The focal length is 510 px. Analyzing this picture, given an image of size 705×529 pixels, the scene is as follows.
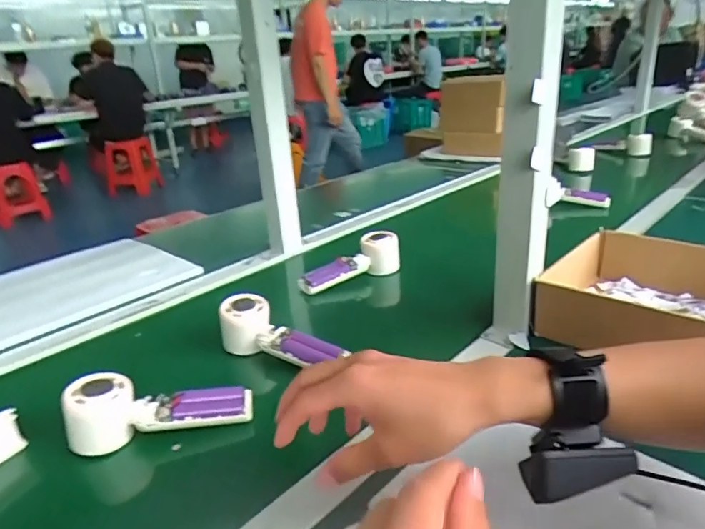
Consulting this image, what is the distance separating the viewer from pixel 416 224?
1148 mm

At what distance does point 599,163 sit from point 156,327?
4.046ft

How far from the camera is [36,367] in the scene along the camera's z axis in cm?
62.7

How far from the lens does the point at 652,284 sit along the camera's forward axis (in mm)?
662

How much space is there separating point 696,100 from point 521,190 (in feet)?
3.977

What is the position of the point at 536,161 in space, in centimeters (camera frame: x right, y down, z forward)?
(18.6, -10.4, 51.6)

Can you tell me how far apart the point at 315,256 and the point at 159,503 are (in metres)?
0.490

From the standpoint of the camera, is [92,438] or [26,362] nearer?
[92,438]

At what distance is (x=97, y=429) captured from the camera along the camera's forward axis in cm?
46.1

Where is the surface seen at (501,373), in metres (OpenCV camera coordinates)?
(0.093, 0.068, 0.319)

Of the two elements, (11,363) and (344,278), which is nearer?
(11,363)

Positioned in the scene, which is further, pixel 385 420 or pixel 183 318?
pixel 183 318

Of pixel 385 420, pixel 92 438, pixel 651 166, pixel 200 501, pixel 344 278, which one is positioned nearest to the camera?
pixel 385 420

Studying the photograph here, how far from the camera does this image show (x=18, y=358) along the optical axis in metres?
0.633

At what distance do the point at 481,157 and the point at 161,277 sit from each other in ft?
3.558

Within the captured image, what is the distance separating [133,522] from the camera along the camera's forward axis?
567 millimetres

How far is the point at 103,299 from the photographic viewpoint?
77.4 centimetres

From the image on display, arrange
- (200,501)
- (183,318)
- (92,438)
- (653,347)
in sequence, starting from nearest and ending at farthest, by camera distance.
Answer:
(653,347) → (92,438) → (200,501) → (183,318)

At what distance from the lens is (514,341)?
0.579 m

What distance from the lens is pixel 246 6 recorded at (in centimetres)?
74.2

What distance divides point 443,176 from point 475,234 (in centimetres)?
21.8

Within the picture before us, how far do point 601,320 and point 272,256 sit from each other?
0.547 meters

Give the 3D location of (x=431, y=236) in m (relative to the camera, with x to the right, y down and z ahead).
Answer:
(0.179, -0.063, 1.162)
